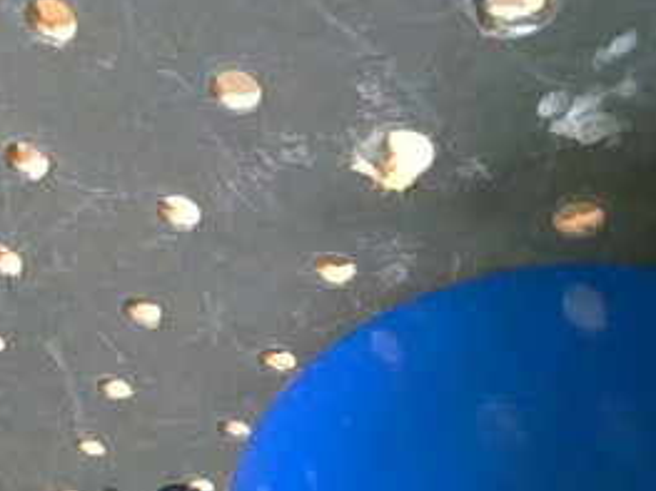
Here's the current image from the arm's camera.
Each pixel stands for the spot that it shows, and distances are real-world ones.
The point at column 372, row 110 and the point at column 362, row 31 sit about 0.4in from each other.
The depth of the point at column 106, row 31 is 3.2in.
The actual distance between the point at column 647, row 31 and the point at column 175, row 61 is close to 1.8in.
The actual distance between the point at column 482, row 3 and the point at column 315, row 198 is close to 1.1in.
